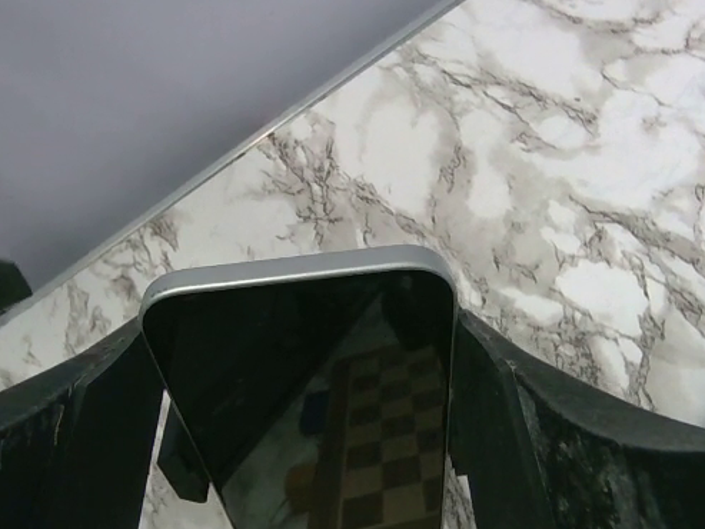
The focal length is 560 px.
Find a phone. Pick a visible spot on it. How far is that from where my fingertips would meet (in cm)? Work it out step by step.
Where the fingertips would meet: at (309, 323), depth ~ 14.9 cm
Phone: at (305, 366), depth ~ 13.1 cm
Ahead = object depth - fingertip depth = 13.1 - 14.9 = -1.8 cm
Right of the fingertips ~ 0.0 cm
Down from the fingertips ~ 0.8 cm
Total distance = sqrt(ahead**2 + right**2 + down**2) = sqrt((-1.8)**2 + 0.0**2 + 0.8**2) = 2.0 cm
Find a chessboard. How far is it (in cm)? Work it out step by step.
Position in the image: (378, 481)
Edges: (320, 454), (443, 461)
Size in pixels = sqrt((443 - 320)**2 + (461 - 454)**2) = 123 px
True size ~ 3.4 cm
Depth = focal length * true size / size in pixels = 560 * 3.4 / 123 = 15.5 cm
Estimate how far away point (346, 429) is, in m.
0.146
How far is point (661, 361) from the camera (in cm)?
33.1
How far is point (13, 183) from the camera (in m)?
0.432
